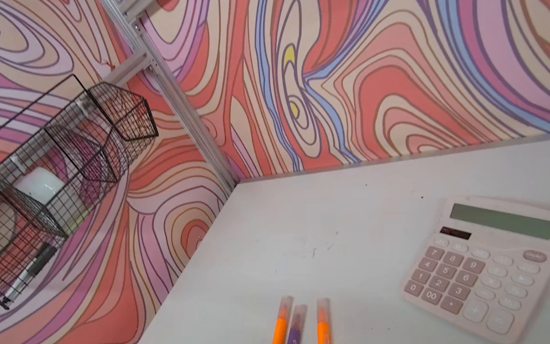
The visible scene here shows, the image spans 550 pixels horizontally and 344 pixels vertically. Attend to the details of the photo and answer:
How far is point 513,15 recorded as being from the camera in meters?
0.497

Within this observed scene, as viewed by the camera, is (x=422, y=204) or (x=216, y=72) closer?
(x=422, y=204)

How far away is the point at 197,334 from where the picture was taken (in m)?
0.529

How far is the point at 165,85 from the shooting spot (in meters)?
0.767

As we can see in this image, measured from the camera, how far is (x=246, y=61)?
689 mm

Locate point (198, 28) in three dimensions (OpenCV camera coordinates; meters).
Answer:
(-0.166, -0.274, 0.683)

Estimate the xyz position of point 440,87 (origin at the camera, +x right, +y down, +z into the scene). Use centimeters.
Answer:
(25.5, -12.2, 57.9)

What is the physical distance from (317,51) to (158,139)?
0.395 m

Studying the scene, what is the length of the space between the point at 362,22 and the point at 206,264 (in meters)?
0.506

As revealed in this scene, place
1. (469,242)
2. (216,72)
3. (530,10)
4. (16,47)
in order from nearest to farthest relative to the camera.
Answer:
(469,242) → (530,10) → (16,47) → (216,72)

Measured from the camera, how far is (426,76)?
57.8 cm

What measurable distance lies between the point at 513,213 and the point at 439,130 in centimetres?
23.6

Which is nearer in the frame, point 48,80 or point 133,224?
point 48,80

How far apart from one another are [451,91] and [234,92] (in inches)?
16.16

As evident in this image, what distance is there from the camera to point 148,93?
0.746m

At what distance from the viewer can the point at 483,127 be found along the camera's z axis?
0.588 metres

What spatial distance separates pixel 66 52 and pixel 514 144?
0.787 meters

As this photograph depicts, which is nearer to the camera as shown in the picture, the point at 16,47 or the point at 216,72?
the point at 16,47

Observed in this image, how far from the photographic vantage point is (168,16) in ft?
2.268

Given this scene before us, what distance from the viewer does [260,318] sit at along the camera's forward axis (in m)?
0.497

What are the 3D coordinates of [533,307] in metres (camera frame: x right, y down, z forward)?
(0.248, 0.126, 0.348)

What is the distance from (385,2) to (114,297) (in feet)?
2.278

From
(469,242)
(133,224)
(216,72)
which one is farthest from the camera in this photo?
(216,72)
